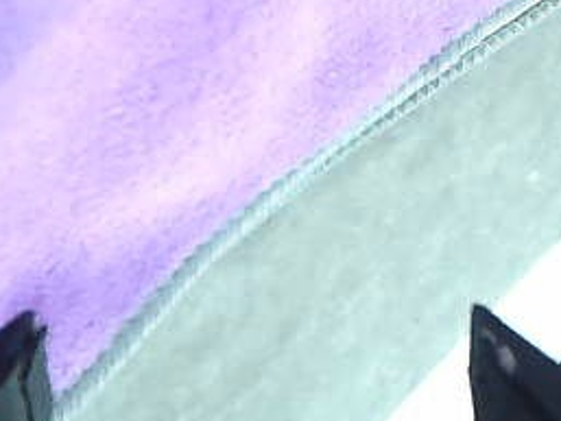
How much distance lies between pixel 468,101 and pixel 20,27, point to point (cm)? 17.7
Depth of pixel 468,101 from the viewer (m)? 0.279
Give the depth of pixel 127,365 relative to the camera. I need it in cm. 21.6
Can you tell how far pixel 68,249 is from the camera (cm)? 16.0
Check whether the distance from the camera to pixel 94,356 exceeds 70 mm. Yes
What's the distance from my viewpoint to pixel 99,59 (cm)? 14.5
